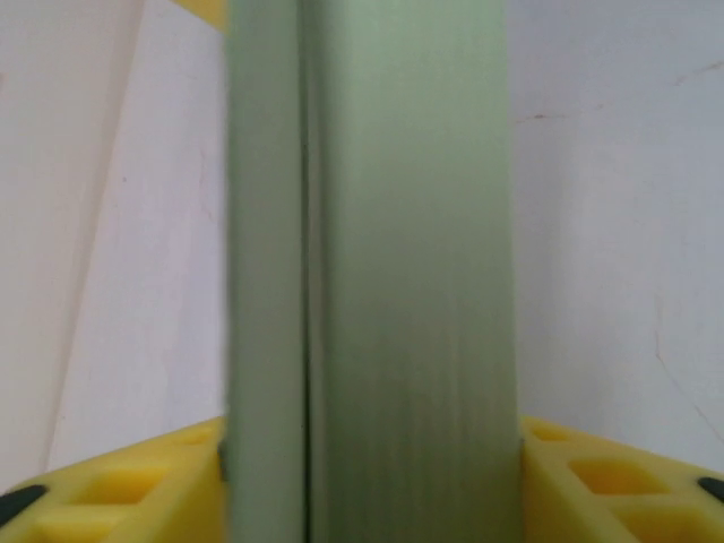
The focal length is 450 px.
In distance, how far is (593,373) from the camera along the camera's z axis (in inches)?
6.05

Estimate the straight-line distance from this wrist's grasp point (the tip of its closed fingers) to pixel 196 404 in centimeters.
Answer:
25.9

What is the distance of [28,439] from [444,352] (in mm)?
585

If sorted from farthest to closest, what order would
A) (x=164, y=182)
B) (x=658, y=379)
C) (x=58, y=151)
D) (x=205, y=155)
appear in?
(x=58, y=151)
(x=164, y=182)
(x=205, y=155)
(x=658, y=379)

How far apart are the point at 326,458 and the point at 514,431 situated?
0.033 m

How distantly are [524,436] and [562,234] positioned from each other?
0.366ft

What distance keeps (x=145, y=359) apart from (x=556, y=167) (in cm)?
35.4

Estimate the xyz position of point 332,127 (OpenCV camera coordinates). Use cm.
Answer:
(-0.5, -2.5, 7.7)

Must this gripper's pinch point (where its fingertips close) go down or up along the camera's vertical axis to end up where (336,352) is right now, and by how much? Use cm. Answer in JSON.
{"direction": "up", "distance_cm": 2.3}

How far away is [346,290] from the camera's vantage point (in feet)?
0.235

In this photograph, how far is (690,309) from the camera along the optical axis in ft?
0.456

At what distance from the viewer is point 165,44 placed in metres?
0.472

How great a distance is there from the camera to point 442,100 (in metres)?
0.079

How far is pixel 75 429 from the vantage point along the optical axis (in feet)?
1.504

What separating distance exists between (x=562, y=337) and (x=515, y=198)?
0.059 m

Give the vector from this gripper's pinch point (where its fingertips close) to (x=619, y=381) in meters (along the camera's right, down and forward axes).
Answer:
(0.085, 0.002, 0.055)

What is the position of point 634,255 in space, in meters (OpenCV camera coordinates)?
(0.093, -0.005, 0.152)

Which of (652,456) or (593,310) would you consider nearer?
(652,456)

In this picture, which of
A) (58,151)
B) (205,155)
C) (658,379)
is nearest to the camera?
(658,379)

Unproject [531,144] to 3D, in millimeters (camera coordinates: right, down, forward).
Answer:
(70, -52, 183)

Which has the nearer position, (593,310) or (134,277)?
(593,310)

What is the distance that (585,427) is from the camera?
6.01 inches

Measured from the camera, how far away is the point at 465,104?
0.261 ft

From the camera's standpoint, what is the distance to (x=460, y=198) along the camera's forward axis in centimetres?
7.8

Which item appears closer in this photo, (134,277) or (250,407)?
(250,407)

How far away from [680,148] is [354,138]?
5.16 inches

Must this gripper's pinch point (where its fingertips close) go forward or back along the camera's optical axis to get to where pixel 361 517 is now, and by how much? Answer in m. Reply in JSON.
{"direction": "back", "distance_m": 0.029}
